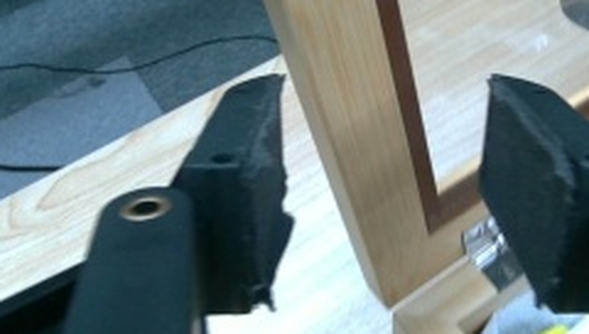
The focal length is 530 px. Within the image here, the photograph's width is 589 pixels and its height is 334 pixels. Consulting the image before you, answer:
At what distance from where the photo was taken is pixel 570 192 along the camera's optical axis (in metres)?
0.07

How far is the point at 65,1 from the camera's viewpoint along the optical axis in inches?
57.15

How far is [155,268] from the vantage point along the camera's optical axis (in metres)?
0.06

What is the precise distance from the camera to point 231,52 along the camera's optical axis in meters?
1.26

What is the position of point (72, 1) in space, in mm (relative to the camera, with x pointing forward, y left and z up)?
(1448, 584, 441)

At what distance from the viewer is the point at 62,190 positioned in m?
0.28

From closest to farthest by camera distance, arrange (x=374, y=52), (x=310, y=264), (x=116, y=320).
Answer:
(x=116, y=320)
(x=374, y=52)
(x=310, y=264)

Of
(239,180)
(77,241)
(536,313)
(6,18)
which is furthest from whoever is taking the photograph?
(6,18)

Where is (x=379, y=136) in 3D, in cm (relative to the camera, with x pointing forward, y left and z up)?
(11.8, -1.9, 0.7)

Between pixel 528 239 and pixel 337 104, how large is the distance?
4.3 centimetres

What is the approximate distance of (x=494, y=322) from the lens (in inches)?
6.33

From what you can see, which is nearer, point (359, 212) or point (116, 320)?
point (116, 320)

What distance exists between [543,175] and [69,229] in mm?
234

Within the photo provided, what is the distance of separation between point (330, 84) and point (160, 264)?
0.168 ft

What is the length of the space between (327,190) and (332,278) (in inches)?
1.73

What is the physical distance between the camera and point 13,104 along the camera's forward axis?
1262 mm

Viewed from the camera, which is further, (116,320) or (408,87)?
(408,87)

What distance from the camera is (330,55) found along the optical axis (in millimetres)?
103

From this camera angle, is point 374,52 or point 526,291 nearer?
point 374,52

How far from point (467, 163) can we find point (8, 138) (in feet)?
4.12

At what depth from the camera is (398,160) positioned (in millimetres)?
124

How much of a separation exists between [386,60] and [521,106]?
0.100 ft

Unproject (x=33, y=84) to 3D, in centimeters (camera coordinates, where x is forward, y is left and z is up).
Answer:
(129.1, 60.3, 19.3)
